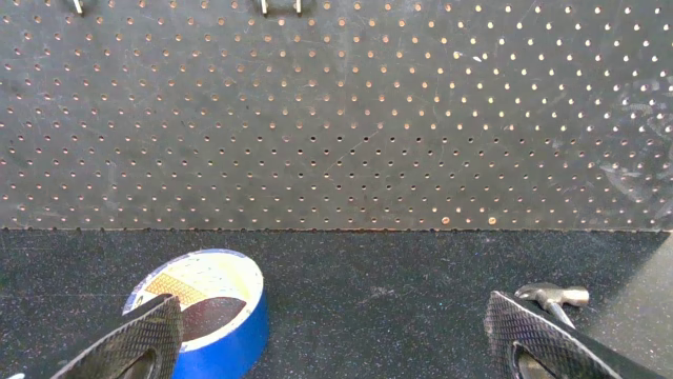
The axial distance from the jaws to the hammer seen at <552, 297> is 0.13 meters.
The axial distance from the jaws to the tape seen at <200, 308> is 0.13 meters.
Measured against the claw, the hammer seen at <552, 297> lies right.
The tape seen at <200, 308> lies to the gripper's left.
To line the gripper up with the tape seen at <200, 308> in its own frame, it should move 0.11 meters to the left and 0.15 meters down.
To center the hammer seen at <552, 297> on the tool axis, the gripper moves 0.17 meters to the right and 0.13 meters down.
